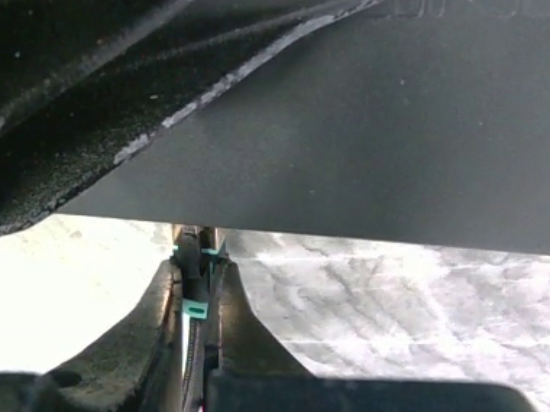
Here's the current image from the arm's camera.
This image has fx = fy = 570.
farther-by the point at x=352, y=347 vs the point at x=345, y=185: 47 mm
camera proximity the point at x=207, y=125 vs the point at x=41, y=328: The point at x=207, y=125
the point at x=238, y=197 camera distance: 122 mm
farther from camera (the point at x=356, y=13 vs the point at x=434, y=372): The point at x=434, y=372
